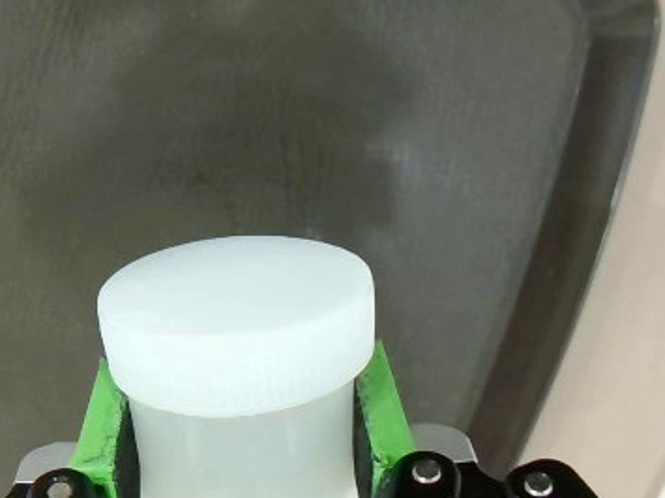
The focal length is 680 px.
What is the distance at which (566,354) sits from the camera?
31.1 centimetres

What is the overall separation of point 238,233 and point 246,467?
0.517ft

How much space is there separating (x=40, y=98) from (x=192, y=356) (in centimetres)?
17.3

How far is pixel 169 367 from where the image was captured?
11.5 cm

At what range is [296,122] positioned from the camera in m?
0.259

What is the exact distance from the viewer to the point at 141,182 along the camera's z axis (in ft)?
0.845

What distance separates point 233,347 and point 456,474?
0.043 metres

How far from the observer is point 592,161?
0.269m

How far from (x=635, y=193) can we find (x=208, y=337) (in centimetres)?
24.2

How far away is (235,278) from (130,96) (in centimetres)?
14.1

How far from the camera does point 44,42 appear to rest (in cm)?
23.5

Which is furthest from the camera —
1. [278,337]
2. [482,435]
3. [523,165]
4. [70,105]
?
[482,435]

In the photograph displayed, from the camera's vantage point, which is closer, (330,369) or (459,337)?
(330,369)

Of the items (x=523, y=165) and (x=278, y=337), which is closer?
(x=278, y=337)

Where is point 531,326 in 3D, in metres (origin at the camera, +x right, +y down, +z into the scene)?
(0.089, 0.034, 0.293)

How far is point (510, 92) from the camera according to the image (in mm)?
266

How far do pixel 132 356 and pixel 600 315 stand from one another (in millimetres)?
250

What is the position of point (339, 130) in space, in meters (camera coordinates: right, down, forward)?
(0.003, -0.046, 0.262)

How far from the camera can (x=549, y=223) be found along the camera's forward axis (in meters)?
0.283

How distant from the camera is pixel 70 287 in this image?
10.51 inches

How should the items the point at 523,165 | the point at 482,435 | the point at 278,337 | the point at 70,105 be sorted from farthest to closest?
1. the point at 482,435
2. the point at 523,165
3. the point at 70,105
4. the point at 278,337

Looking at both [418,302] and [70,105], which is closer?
[70,105]

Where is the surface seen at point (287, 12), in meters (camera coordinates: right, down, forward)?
(-0.015, -0.089, 0.245)
